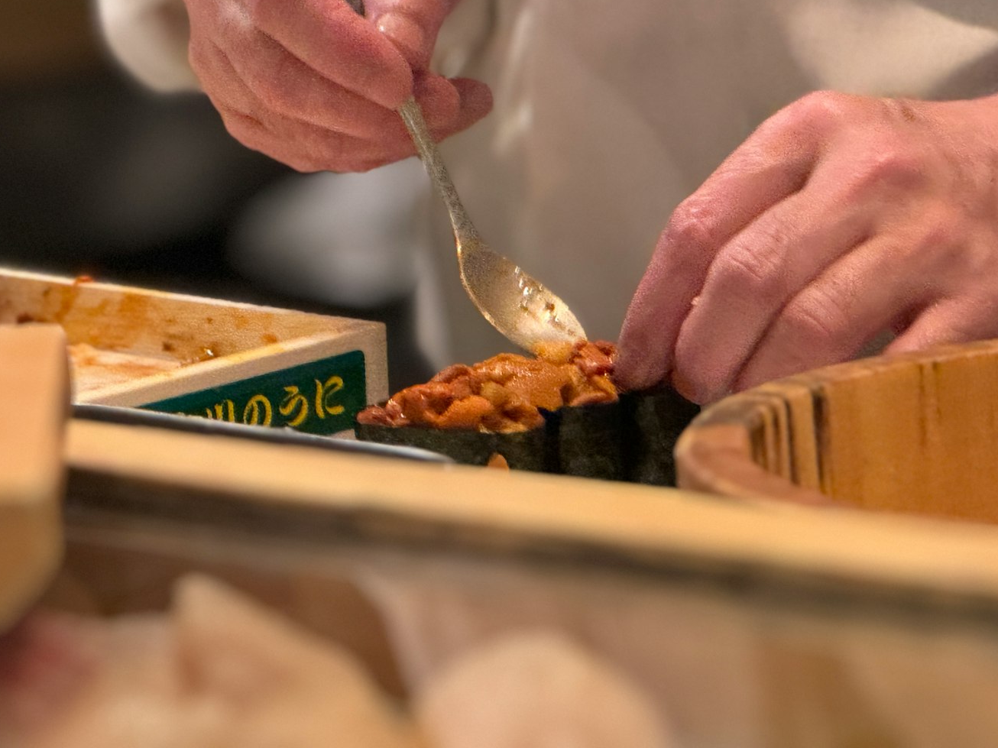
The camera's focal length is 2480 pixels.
how far away is the uni gunkan sushi seen at (510, 411) from the camera in this shot
A) 554 millimeters B) 1001 millimeters C) 306 millimeters
A
length the uni gunkan sushi seen at (510, 411) please
A) 58 millimeters B) 35 millimeters
A
Which one is more distant from the lens: the spoon handle seen at (410, 118) or the nori seaweed wrap seen at (468, 443)?
A) the spoon handle B) the nori seaweed wrap
A
